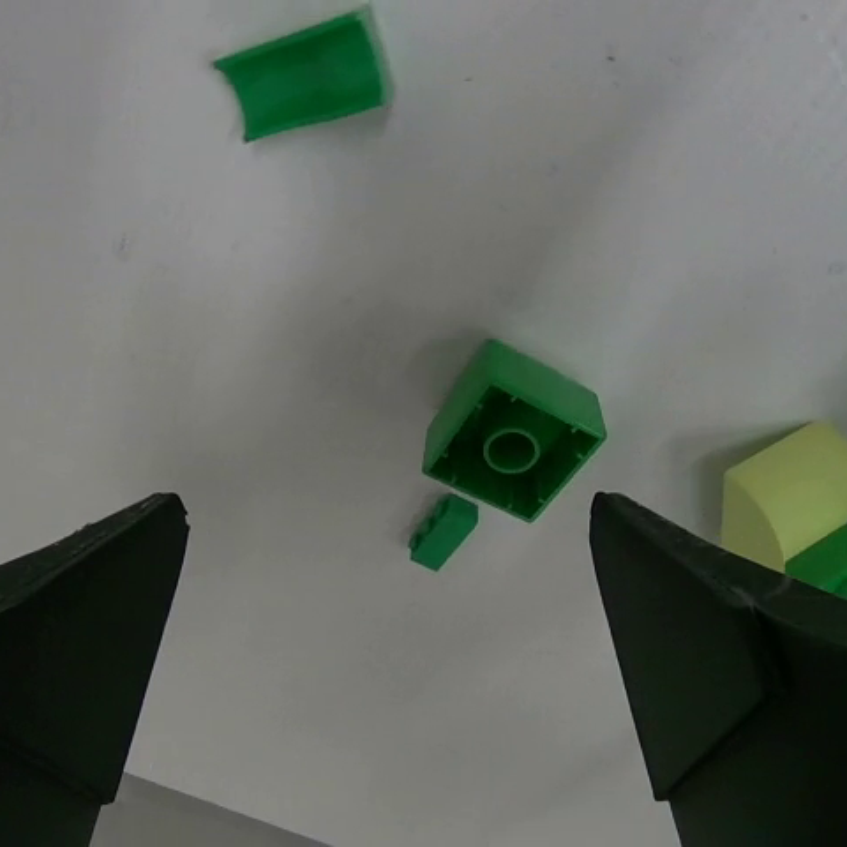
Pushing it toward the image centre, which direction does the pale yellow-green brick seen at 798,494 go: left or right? Left.
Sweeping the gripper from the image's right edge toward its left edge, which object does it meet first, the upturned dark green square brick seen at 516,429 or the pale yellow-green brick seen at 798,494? The pale yellow-green brick.
